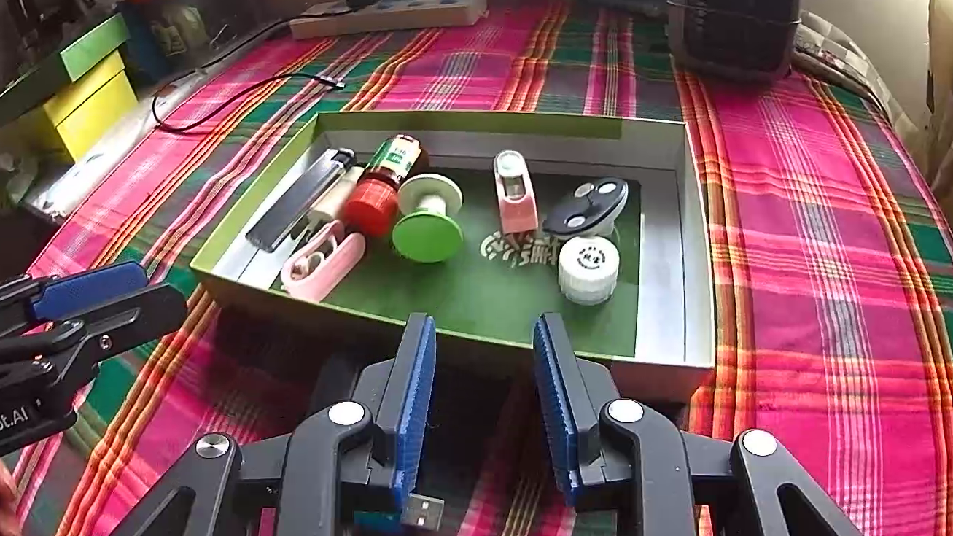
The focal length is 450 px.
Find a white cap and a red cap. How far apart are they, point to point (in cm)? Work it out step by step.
White cap: at (590, 263), depth ≈ 19.3 cm
Red cap: at (371, 207), depth ≈ 22.7 cm
Gap in the image plane ≈ 10.7 cm
Depth gap = 22.7 − 19.3 = 3.4 cm
Total distance = √(gap in the image plane² + depth gap²) = √(10.7² + 3.4²) = 11.2 cm
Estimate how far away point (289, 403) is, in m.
0.178
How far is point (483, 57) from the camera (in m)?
0.391
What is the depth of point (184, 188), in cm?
31.7
